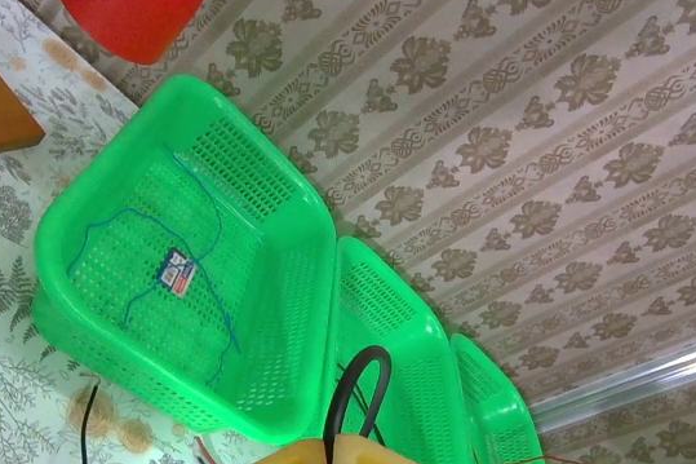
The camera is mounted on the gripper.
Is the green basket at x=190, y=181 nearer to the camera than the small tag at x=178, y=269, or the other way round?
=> The small tag
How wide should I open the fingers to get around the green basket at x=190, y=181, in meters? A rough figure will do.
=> 0.27 m
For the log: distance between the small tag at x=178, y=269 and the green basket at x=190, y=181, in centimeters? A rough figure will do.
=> 14 cm
